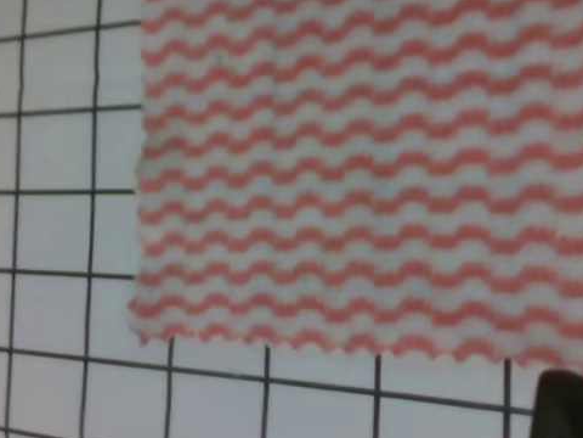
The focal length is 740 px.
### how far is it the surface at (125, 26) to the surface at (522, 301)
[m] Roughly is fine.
0.21 m

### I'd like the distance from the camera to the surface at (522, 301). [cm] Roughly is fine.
26 cm

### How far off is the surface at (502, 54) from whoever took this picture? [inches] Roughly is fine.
11 in

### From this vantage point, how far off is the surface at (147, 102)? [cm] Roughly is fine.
33 cm

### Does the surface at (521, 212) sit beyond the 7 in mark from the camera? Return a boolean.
True

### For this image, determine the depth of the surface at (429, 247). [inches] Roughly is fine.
11 in

